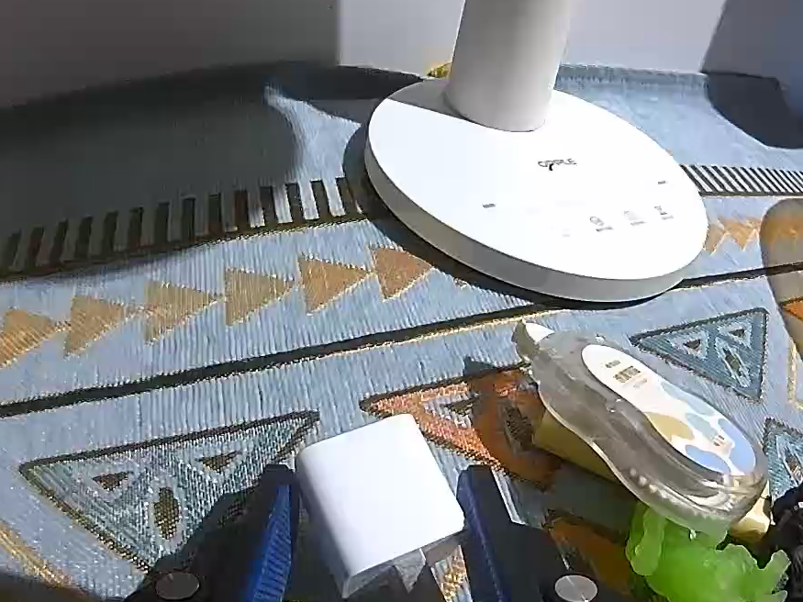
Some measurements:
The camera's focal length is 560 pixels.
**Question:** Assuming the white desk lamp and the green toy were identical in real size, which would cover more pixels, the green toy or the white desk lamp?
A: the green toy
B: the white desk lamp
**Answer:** A

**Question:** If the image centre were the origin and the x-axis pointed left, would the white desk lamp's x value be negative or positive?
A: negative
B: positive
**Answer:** A

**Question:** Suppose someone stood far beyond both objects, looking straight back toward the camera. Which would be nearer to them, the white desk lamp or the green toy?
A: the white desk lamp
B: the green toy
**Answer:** A

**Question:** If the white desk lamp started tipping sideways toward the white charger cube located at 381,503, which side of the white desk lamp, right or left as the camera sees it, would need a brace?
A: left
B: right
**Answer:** A

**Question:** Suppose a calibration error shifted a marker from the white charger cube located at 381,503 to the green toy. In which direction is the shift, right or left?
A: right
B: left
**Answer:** A

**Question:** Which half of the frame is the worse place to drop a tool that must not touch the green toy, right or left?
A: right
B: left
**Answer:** A

